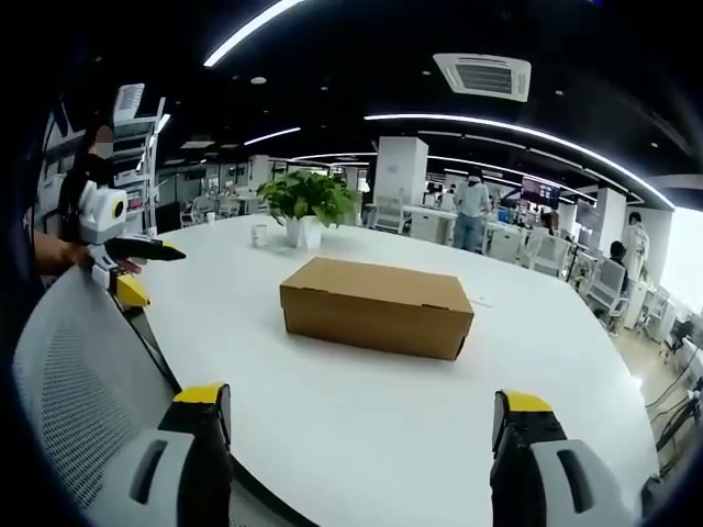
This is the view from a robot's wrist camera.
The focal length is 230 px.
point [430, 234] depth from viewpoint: 3244 millimetres
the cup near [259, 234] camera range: 858 millimetres
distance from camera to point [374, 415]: 242 millimetres
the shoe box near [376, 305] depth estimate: 330 millimetres
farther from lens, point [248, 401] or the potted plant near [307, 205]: The potted plant near [307, 205]
